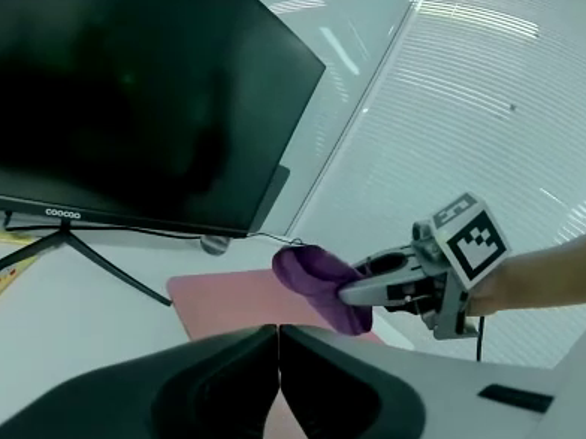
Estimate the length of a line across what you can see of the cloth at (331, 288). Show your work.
Actual span ~ 14.7 cm
Opposite edges: (284, 246), (371, 324)
Span in pixels = sqrt((371 - 284)**2 + (324 - 246)**2) = 117 px
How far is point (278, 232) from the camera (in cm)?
90.0
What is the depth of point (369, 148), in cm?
79.2
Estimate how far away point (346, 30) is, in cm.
57.8
